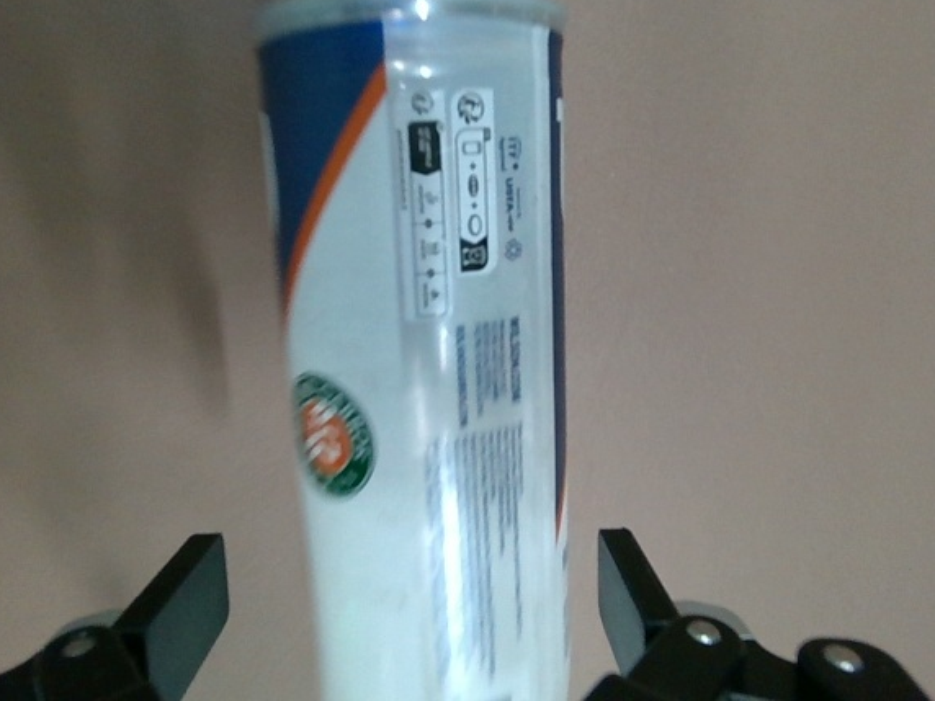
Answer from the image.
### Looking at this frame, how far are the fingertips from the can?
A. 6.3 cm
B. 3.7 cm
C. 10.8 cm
C

